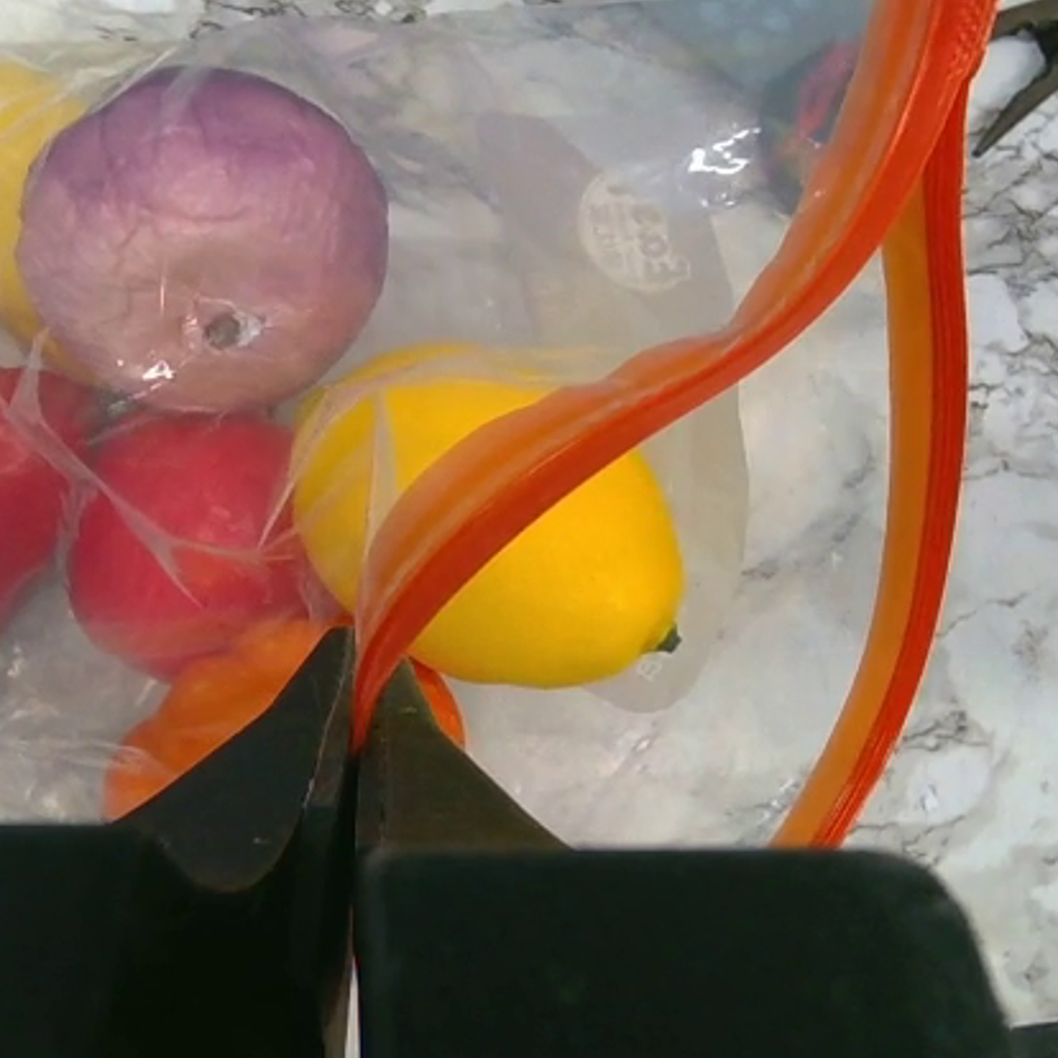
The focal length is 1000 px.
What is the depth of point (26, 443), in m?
0.236
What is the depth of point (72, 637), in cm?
26.7
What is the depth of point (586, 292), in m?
0.325
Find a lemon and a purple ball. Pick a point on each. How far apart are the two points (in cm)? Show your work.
Lemon: pixel (581, 594), depth ≈ 20.8 cm
Purple ball: pixel (205, 223), depth ≈ 22.0 cm
Difference across the image ≈ 11.4 cm
Depth difference = 22.0 − 20.8 = 1.2 cm
Distance = √(difference across the image² + depth difference²) = √(11.4² + 1.2²) = 11.5 cm
